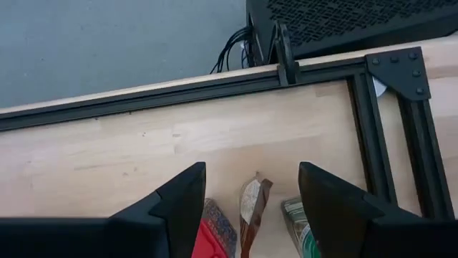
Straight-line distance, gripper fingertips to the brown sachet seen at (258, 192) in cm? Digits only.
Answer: 7.4
